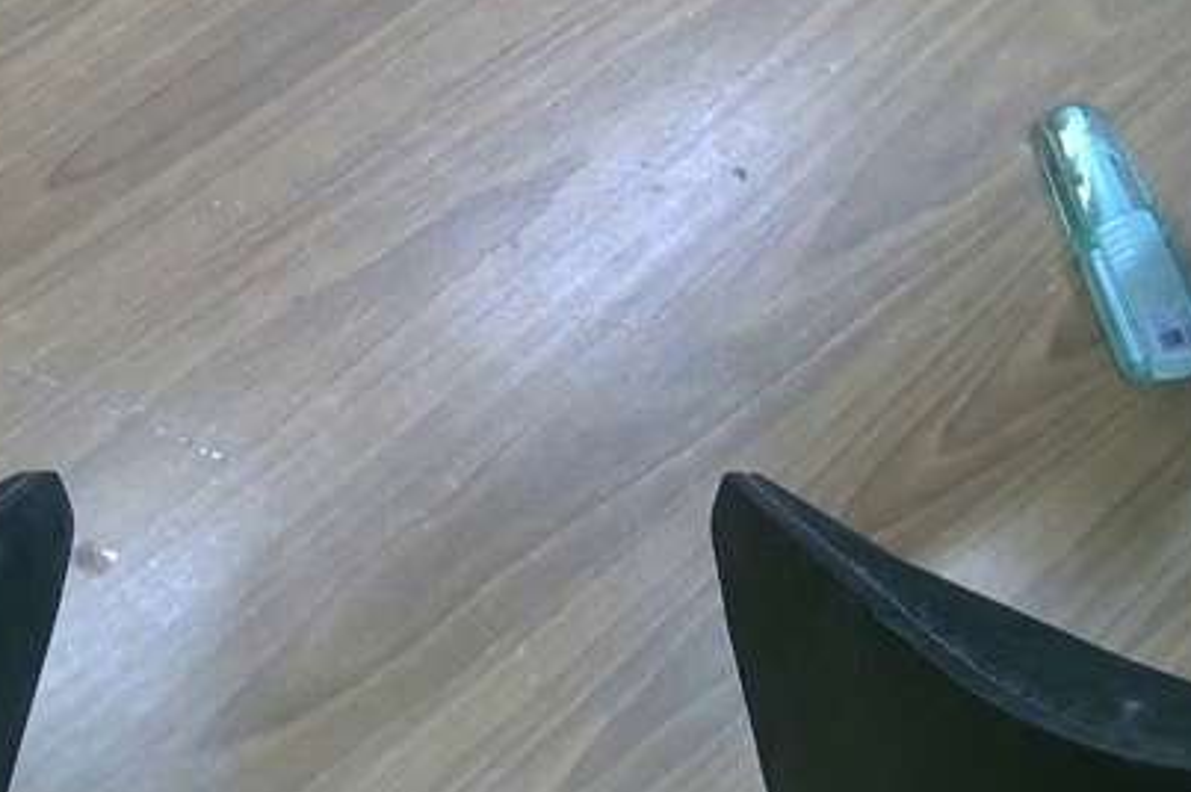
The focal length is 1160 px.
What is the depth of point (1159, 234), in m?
0.332
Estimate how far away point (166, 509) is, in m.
0.309
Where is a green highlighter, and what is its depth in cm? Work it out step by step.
Location: (1159, 335)
Opposite edges: (1067, 104), (1177, 379)
Apparent span = √((1177 − 1067)² + (379 − 104)²) = 296 px
Real span ≈ 8.6 cm
Distance = focal length × real span ÷ apparent span = 1160 × 8.6 ÷ 296 = 33.7 cm
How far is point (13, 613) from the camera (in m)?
0.133
